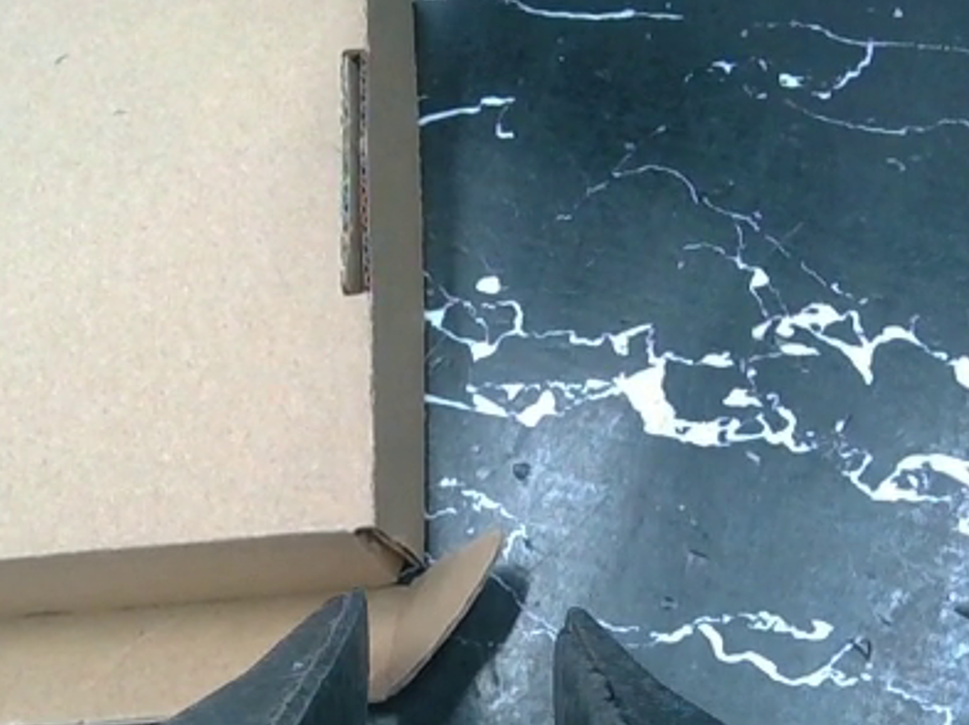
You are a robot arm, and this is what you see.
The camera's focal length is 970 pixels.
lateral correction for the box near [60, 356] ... left
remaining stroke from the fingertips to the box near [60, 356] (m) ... 0.044
